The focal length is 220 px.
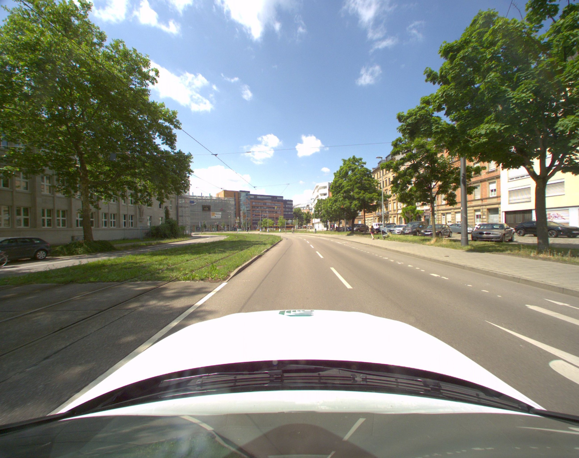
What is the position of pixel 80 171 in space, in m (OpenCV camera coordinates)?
(-16.65, -4.34, 16.95)

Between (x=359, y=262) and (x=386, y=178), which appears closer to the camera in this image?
(x=359, y=262)

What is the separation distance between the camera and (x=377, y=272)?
290 inches

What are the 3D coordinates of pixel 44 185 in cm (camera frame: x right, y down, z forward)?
(-2878, -475, 2504)

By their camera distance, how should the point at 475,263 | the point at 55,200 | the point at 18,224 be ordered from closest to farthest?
1. the point at 475,263
2. the point at 18,224
3. the point at 55,200

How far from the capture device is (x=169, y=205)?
44095mm

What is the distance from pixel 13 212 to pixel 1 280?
71.1 feet

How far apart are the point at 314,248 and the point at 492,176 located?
29.1 m

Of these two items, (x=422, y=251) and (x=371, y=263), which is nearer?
(x=371, y=263)

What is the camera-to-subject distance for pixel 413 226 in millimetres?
25140

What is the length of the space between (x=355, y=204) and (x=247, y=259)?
22.4m

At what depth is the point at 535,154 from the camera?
936 centimetres

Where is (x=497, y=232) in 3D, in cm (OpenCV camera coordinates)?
(1398, 29, 1485)

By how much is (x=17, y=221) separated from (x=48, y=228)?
7.64 ft

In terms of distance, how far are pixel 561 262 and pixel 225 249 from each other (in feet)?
51.2

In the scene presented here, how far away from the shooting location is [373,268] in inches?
318

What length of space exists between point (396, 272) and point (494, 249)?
7.31 m

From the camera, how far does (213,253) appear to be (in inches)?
476

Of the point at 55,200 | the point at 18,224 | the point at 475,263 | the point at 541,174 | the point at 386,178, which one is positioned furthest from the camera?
the point at 386,178

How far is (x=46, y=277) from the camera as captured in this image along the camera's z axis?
6.97 meters

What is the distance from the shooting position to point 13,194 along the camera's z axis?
1990cm

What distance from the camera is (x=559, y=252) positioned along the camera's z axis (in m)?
8.52

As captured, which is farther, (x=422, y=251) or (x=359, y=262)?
(x=422, y=251)
